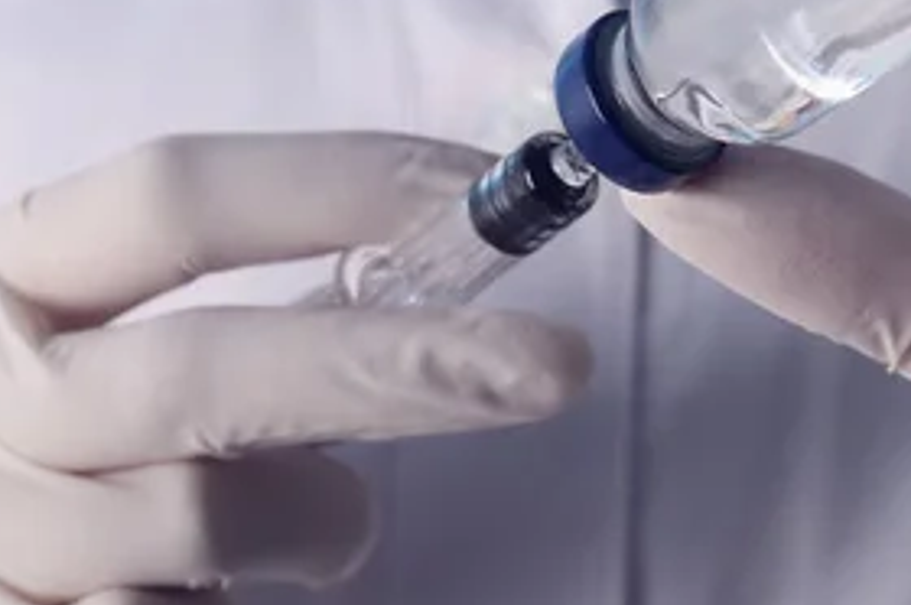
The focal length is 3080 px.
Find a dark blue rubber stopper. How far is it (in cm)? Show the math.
Location: (623, 115)
Edge pixels: (571, 47), (675, 183)
Apparent size = √((675 - 571)² + (183 - 47)²) = 171 px
Physical size ≈ 2.0 cm
Depth = focal length · physical size / apparent size = 3080 · 2.0 / 171 = 36.0 cm
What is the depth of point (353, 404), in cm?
39.5
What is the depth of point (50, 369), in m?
0.412
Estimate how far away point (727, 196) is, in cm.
37.7
